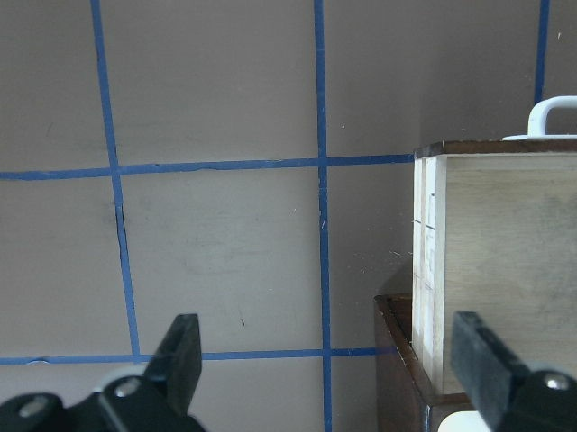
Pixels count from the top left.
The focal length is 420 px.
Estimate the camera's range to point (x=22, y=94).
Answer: ~46.6 cm
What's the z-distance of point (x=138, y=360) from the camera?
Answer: ~52.3 cm
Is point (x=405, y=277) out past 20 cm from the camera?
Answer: Yes
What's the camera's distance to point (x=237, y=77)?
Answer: ~46.0 cm
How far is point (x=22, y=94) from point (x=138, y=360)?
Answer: ~33.8 cm
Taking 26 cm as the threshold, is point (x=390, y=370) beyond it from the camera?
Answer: Yes
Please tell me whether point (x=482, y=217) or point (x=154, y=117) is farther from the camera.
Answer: Point (x=154, y=117)
